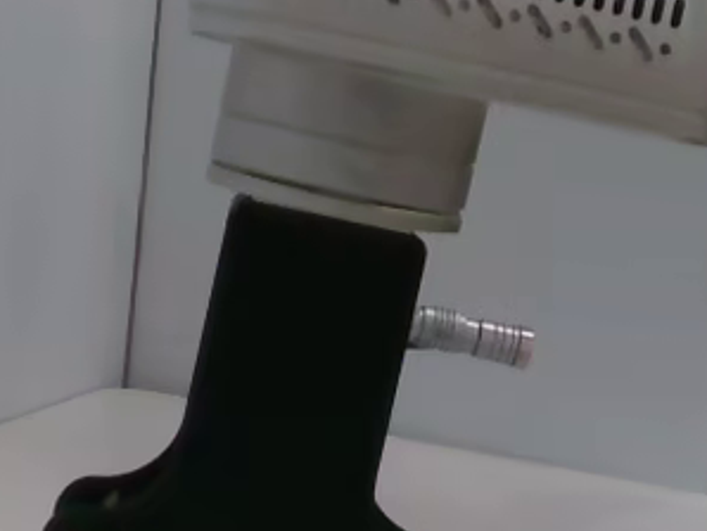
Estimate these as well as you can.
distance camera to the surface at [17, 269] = 83.8 cm
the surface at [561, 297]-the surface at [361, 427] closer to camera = the surface at [361, 427]
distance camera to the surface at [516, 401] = 89.1 cm
